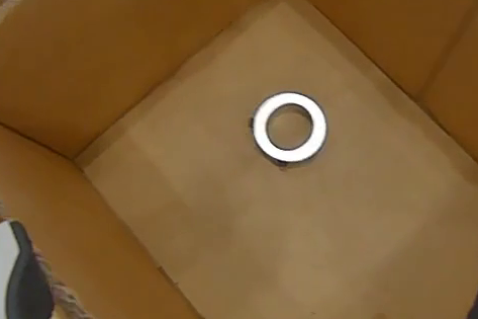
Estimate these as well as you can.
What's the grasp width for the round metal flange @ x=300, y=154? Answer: roughly 5.3 cm
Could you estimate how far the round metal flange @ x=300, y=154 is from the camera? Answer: roughly 33.1 cm
